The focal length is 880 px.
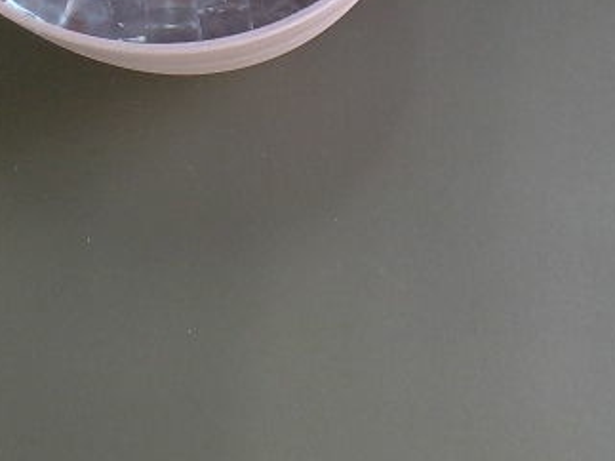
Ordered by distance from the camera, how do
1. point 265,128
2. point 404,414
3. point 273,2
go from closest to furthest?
point 273,2 → point 404,414 → point 265,128

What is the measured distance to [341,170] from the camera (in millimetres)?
387

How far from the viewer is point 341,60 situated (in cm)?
39.6

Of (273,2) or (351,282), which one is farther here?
(351,282)

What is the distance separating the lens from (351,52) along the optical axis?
397mm

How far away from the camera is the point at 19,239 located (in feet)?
1.263

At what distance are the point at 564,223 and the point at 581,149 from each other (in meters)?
0.035

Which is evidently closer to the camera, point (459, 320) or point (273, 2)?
point (273, 2)

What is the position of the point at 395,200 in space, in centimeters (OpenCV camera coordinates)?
(3.8, -1.3, 38.4)

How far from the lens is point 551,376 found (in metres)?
0.367

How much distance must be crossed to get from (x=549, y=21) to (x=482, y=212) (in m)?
0.093

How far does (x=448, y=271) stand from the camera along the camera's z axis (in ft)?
1.237

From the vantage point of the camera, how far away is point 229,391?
370 mm

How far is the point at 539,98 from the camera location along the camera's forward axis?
1.281 feet

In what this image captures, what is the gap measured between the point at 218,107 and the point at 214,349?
105mm

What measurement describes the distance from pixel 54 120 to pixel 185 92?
2.25 inches

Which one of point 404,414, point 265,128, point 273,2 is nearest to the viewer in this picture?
point 273,2

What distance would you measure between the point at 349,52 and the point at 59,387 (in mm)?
190

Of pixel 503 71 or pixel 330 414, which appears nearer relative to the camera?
pixel 330 414

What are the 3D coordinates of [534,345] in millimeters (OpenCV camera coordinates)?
(97, 49, 370)

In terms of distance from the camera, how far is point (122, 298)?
1.243 feet

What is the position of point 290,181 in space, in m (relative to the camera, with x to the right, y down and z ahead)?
(-0.007, -0.021, 0.387)
